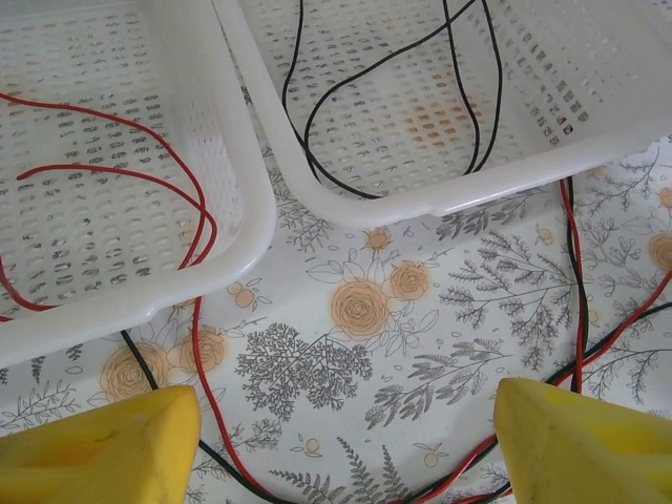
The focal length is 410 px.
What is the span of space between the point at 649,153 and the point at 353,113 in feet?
0.887

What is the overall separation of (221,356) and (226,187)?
0.108 meters

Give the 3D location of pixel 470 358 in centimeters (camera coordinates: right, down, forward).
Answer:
(8.9, 7.2, 27.6)

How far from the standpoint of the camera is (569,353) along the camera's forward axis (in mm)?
285

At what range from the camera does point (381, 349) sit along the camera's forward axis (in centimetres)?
27.2

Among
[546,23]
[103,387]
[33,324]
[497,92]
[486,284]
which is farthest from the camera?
[497,92]

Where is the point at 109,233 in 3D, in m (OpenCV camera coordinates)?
(-0.156, -0.013, 0.275)

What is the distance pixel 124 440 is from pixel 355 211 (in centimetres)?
13.7

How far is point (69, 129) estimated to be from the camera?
0.301m

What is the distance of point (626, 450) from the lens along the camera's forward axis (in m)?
0.072

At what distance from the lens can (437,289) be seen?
11.52 inches

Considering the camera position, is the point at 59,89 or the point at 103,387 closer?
the point at 103,387

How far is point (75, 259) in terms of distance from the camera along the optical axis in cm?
26.6

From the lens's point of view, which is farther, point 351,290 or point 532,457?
point 351,290

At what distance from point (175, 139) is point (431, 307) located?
0.226 metres

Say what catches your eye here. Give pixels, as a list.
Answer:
- red cable (208, 393)

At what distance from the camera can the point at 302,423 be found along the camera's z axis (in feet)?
0.817

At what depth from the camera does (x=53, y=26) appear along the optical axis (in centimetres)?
33.5
